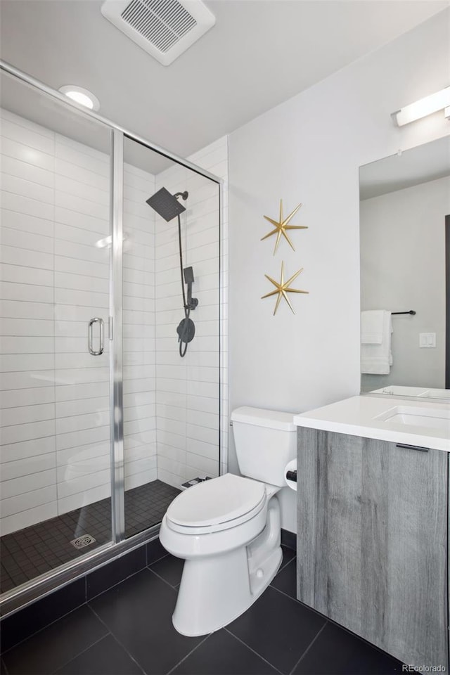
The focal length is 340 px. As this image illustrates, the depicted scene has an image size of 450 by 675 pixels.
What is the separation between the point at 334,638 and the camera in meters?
1.28

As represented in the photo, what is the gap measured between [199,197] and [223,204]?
17cm

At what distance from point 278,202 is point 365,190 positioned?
49 cm

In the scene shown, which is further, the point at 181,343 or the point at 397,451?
the point at 181,343

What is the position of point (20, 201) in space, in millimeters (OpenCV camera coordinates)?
(-944, -628, 1570)

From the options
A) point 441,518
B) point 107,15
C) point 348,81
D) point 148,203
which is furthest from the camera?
point 148,203

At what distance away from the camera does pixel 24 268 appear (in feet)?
5.32

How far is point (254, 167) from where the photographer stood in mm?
2064

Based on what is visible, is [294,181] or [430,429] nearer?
[430,429]

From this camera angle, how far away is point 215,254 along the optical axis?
2.25 metres

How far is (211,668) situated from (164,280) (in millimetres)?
1815

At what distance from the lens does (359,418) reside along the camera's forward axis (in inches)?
45.4

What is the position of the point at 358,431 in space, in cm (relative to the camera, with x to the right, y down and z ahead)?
(42, 29, 106)

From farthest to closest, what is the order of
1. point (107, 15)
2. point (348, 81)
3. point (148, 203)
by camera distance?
1. point (148, 203)
2. point (348, 81)
3. point (107, 15)

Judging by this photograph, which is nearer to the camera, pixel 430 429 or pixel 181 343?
pixel 430 429

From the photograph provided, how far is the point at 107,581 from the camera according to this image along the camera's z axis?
1541mm

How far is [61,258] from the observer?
171 cm

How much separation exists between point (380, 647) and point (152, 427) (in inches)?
58.4

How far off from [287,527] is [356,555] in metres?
0.86

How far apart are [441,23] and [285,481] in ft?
6.79

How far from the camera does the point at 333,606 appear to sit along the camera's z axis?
3.72ft

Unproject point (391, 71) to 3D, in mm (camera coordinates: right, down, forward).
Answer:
(742, -1182, 1510)

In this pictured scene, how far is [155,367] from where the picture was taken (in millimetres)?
2154
